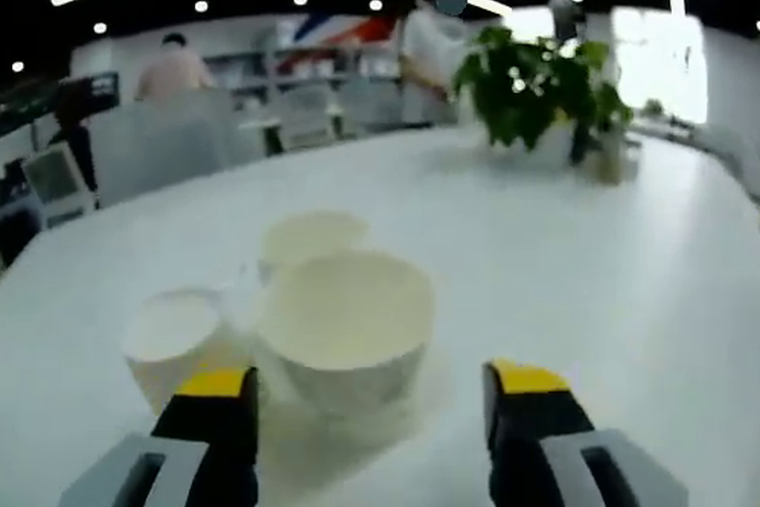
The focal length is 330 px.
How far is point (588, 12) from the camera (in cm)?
346.2
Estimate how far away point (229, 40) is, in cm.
410.1
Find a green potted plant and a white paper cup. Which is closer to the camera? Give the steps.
Green potted plant: pixel (527, 87), depth ≈ 47.9 cm
White paper cup: pixel (296, 239), depth ≈ 19.2 cm
Compare the depths: 19.2 < 47.9
Answer: white paper cup
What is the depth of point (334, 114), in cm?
277.9
